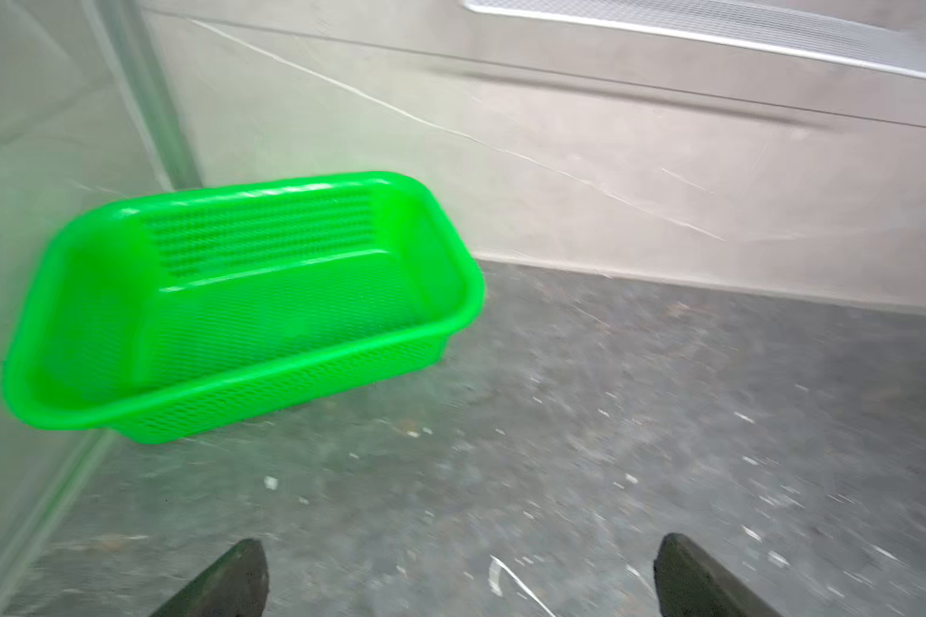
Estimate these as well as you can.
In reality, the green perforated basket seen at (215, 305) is 0.240 m wide.
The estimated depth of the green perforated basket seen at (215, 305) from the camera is 0.447 m.
